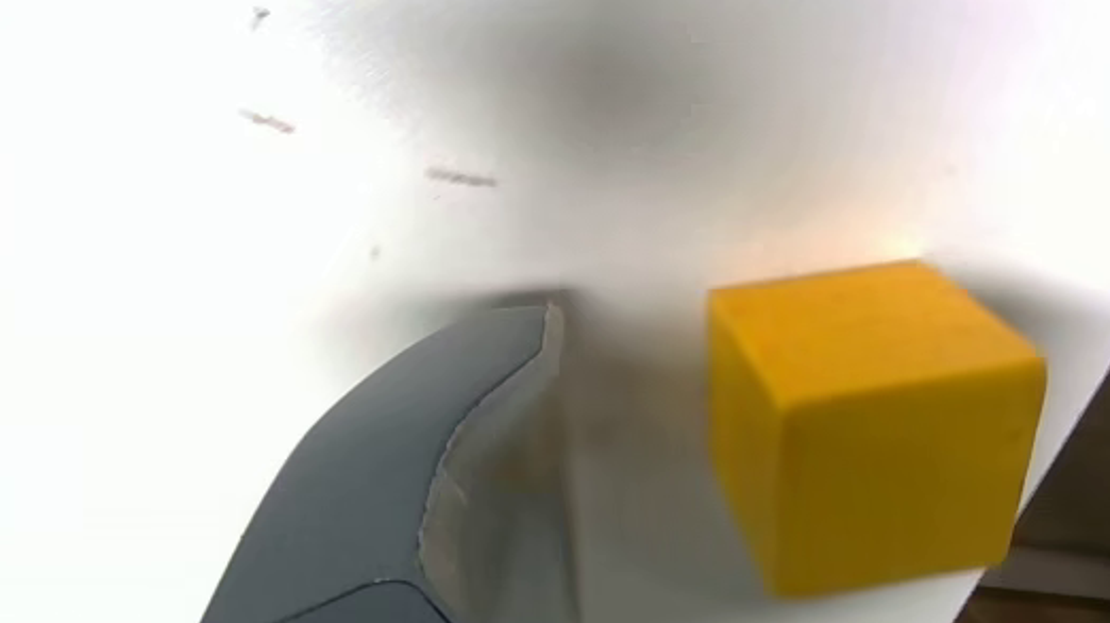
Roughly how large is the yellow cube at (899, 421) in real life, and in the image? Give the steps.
Actual span: about 5.4 cm
Edges: (713, 449), (1041, 401)
Apparent span = sqrt((1041 - 713)^2 + (449 - 401)^2) = 331 px
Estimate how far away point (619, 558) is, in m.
0.182
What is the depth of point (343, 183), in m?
0.133
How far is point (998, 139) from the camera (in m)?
0.140
